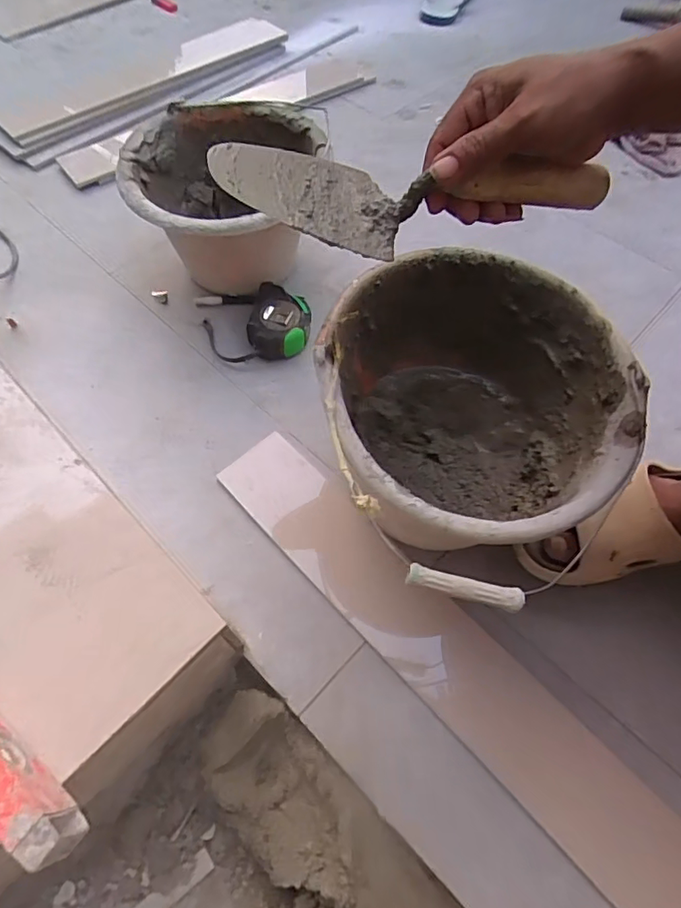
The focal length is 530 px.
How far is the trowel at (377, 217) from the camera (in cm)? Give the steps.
Edges: (207, 169), (608, 192)
Actual span ≈ 28.1 cm
Apparent span = √((608 - 207)² + (192 - 169)²) = 402 px
Distance = focal length × actual span / apparent span = 530 × 28.1 / 402 = 37.0 cm
